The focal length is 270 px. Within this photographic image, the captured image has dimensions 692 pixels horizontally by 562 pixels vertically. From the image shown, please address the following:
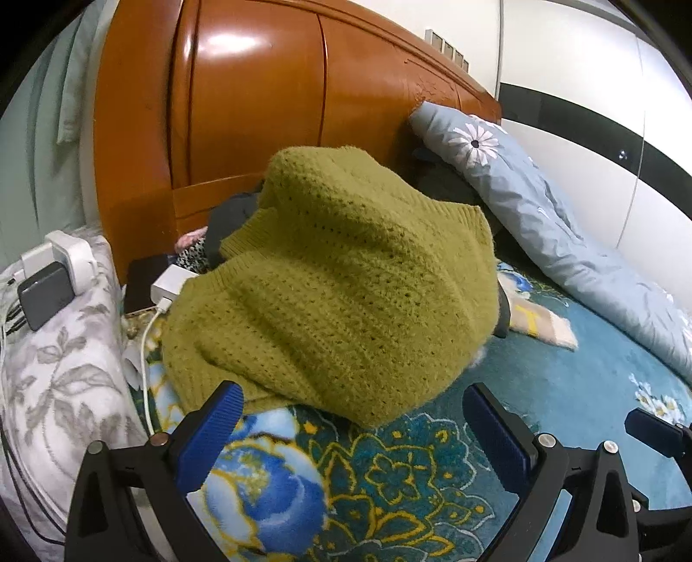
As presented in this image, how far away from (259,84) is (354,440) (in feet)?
1.687

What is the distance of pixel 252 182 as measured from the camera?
416 millimetres

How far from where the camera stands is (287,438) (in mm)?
175

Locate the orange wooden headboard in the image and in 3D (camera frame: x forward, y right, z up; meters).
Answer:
(260,108), at (0.341, -0.153, 0.331)

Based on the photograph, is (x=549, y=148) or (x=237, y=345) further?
(x=549, y=148)

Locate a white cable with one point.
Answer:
(143, 360)

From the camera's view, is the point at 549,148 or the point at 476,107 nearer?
the point at 476,107

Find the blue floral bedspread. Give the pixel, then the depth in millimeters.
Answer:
(562, 389), 236 millimeters

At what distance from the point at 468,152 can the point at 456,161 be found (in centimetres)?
3.9

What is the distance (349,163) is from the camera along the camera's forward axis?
0.236 m

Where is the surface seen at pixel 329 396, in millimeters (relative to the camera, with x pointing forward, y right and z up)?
(180, -15, -67)

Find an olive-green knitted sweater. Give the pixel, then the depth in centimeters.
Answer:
(333,277), 20.8 centimeters

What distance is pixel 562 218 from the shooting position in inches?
24.98

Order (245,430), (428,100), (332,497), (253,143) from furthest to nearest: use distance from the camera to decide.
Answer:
(428,100), (253,143), (245,430), (332,497)

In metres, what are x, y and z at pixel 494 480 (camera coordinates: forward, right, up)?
(0.155, 0.118, -0.145)

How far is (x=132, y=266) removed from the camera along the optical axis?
0.312 metres

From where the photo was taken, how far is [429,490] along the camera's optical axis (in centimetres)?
15.1

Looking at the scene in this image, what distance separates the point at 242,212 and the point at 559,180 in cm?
180.7

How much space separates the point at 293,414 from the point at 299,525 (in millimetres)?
90

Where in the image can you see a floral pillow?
(56, 381)

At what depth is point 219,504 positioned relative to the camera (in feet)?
0.394

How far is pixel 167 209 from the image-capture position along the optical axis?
331 mm
